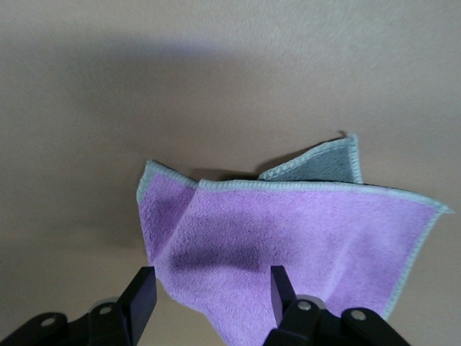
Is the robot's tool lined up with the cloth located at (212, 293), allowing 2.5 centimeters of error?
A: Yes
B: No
A: Yes
